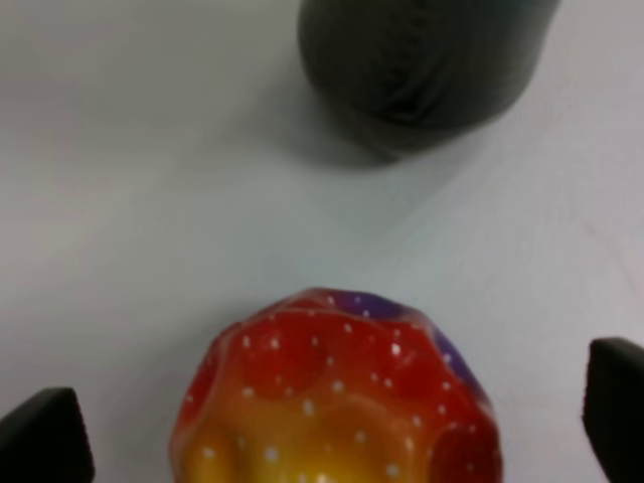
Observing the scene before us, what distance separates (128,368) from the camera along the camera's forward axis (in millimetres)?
152

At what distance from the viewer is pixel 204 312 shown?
0.514 ft

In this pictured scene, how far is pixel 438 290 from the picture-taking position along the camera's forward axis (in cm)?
16.0

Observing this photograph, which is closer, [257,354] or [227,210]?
[257,354]

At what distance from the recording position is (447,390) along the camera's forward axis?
0.362ft

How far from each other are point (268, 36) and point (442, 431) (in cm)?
12.1

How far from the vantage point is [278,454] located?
0.336 ft

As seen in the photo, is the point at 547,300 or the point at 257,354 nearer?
the point at 257,354

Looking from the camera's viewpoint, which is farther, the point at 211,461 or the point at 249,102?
the point at 249,102

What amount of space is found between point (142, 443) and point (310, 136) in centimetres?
9.0

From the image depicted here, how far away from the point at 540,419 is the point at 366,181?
7.4 centimetres

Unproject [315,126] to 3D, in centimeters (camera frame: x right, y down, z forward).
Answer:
(-0.2, -3.1, 17.2)

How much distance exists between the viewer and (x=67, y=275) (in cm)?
15.8

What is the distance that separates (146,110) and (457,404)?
0.376ft

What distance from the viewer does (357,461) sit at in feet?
0.331

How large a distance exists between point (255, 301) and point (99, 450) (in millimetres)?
51

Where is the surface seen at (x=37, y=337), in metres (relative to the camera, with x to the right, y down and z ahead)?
(-0.071, 0.025, 0.154)

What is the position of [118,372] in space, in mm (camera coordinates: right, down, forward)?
(-50, 33, 152)

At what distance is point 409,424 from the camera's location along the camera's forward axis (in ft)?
0.341

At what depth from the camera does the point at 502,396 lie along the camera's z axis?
15.3 cm

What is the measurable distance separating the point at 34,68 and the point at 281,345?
116 mm
